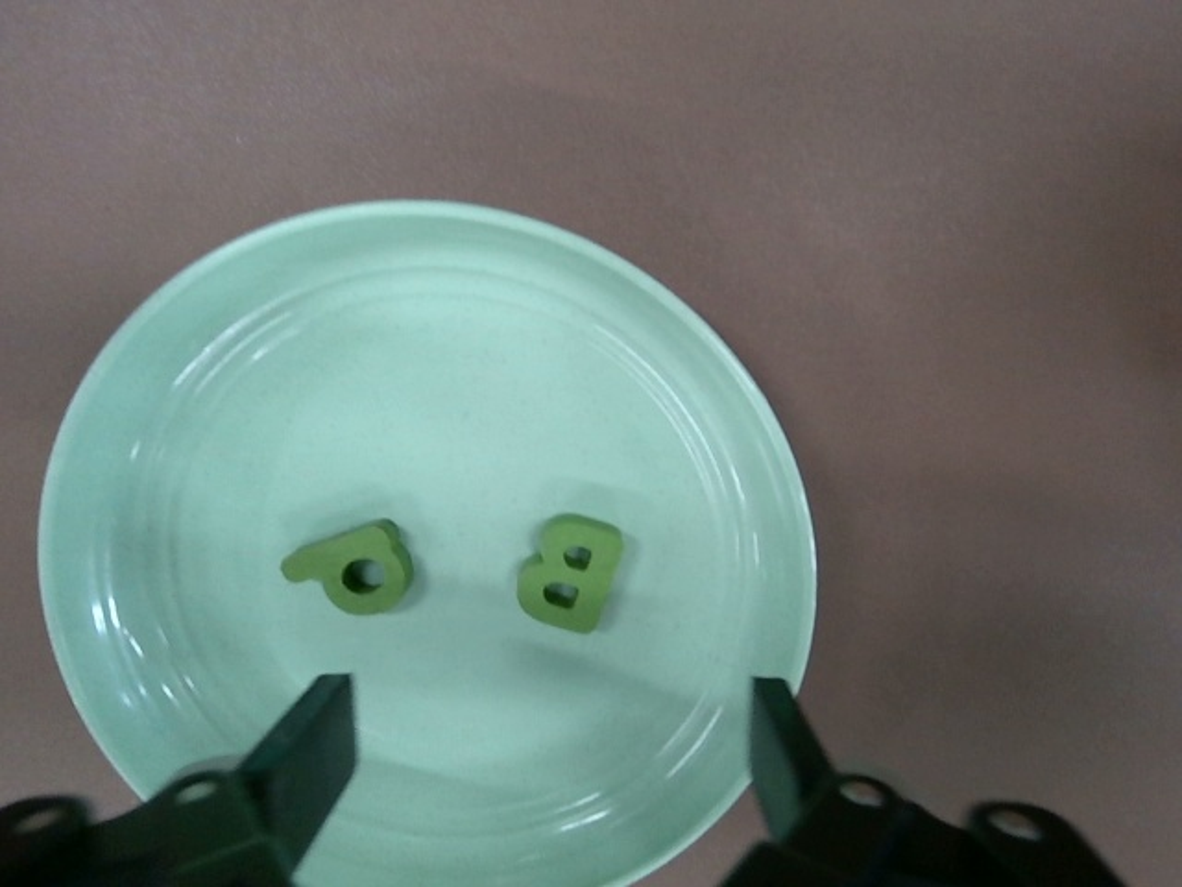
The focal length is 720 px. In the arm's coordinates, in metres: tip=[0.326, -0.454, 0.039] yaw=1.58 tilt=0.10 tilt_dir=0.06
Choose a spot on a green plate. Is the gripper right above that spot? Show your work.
Green plate: pixel (453, 377)
Going straight down, the gripper lands at: (560, 638)
Offset right in the image ≈ -0.026 m
Offset up in the image ≈ 0.076 m
Image right, in the arm's axes = (cos(yaw), sin(yaw)) = (cos(1.58), sin(1.58)) = (-0.009, 1.000)
Image up, in the arm's axes = (-sin(yaw), cos(yaw)) = (-1.000, -0.009)
Move = offset right · image right + offset up · image up = -0.026 · (-0.009, 1.000) + 0.076 · (-1.000, -0.009) = (-0.076, -0.027) m
New position = tip + move = (0.326, -0.454) + (-0.076, -0.027) = (0.250, -0.481) m
Length of the move = √((-0.076)² + (-0.027)²) = 0.081 m
Lined up (within 0.02 m)? 0.081 ≥ 0.02, so no
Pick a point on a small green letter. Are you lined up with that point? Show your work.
Small green letter: pixel (564, 583)
Going straight down, the gripper lands at: (560, 638)
Offset right in the image ≈ 0.002 m
Offset up in the image ≈ 0.021 m
Image right, in the arm's axes = (cos(yaw), sin(yaw)) = (cos(1.58), sin(1.58)) = (-0.009, 1.000)
Image up, in the arm's axes = (-sin(yaw), cos(yaw)) = (-1.000, -0.009)
Move = offset right · image right + offset up · image up = 0.002 · (-0.009, 1.000) + 0.021 · (-1.000, -0.009) = (-0.021, 0.002) m
New position = tip + move = (0.326, -0.454) + (-0.021, 0.002) = (0.305, -0.452) m
Length of the move = √((-0.021)² + 0.002²) = 0.021 m
Lined up (within 0.02 m)? 0.021 ≥ 0.02, so no
